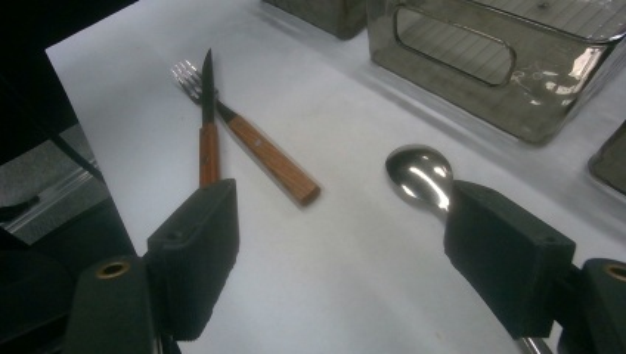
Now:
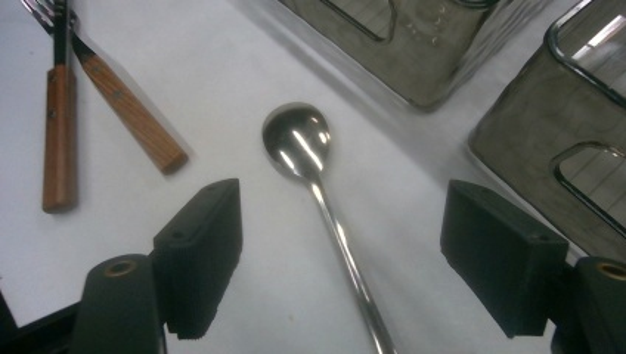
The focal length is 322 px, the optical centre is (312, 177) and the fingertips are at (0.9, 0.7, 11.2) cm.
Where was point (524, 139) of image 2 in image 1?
out of view
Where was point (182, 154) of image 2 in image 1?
[317, 187]
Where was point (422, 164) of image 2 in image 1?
[544, 191]
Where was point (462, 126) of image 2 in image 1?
[578, 157]
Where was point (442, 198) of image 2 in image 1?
[571, 220]
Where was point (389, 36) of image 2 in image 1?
[504, 81]
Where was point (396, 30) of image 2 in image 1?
[512, 76]
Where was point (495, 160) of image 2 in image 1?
[623, 183]
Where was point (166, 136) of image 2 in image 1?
[301, 173]
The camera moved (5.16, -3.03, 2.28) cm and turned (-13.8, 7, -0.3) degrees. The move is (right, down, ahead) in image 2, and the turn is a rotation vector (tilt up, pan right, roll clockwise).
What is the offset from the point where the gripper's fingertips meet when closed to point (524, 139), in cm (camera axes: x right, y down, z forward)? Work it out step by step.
Same point in image 1: out of view, so can't triangulate
Depth by eye ≈ 13.1 cm
Right of the camera = (x − centre x) × depth / focal length = (524 − 312) × 13.1 / 322 = 8.6 cm
Down from the camera = (y − centre y) × depth / focal length = (139 − 177) × 13.1 / 322 = -1.5 cm
From the fingertips = (right, down, depth) − fingertips = (8.6, -1.5, 13.1) − (0.9, 0.7, 11.2) = (7.7, -2.2, 1.9) cm
Between the fingers? no
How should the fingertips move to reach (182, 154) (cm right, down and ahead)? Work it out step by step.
Same point in image 1: (317, 187)
Lens distortion: small
Without the rotation = (317, 187) rotated by (13.8, -7, 0.3) degrees = (277, 108)
Parallax in x = 277 − 182 = 95 px
Pixels from centre = 277 − 312 = -35 px
Depth = (focal length × move right − pixels from centre × move ahead) / parallax = (322 × 5.16 − (-35) × 2.28) / 95 = (1661.52 − (-79.8)) / 95 = 1741.32 / 95 = 18.3 cm
Right of the camera = (x − centre x) × depth / focal length = (182 − 312) × 18.3 / 322 = -7.4 cm
Down from the camera = (y − centre y) × depth / focal length = (154 − 177) × 18.3 / 322 = -1.3 cm
From the fingertips = (right, down, depth) − fingertips = (-7.4, -1.3, 18.3) − (0.9, 0.7, 11.2) = (-8.3, -2.0, 7.1) cm
Between the fingers? no
